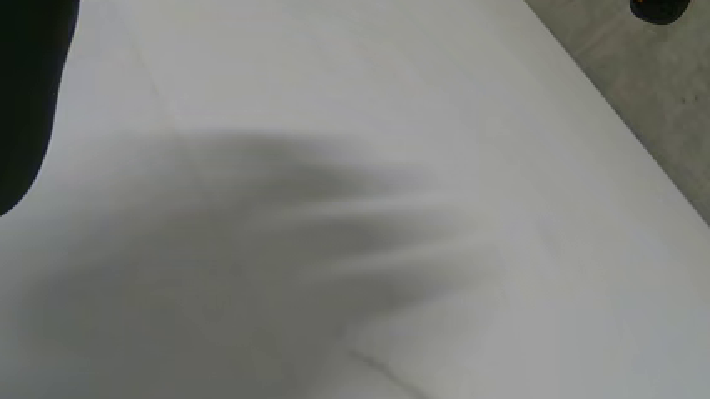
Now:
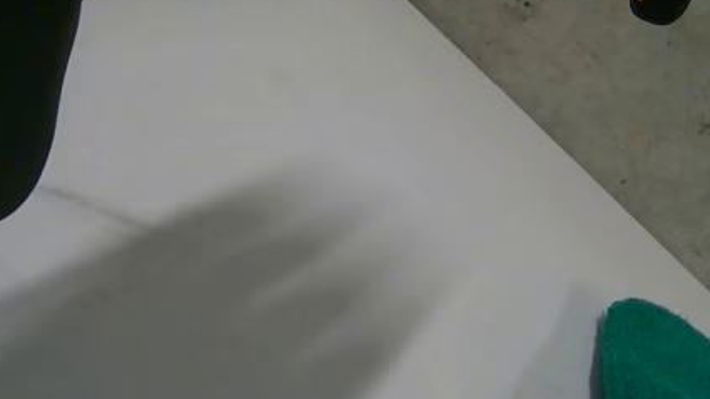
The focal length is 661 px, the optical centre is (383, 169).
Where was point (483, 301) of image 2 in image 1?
out of view
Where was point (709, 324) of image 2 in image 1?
out of view
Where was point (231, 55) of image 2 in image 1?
[503, 207]
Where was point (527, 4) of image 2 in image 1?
out of view
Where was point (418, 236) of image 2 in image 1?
out of view
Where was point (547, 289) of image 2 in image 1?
out of view
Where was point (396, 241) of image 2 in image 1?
out of view
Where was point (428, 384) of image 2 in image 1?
out of view
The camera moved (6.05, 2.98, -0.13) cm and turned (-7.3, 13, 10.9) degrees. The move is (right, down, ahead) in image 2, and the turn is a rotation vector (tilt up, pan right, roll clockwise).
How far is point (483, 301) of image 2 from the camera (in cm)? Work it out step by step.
Match in image 1: out of view, so can't triangulate
Estimated depth ≈ 32.4 cm
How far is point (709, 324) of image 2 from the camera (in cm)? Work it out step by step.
Match in image 1: out of view, so can't triangulate
Estimated depth ≈ 54.9 cm
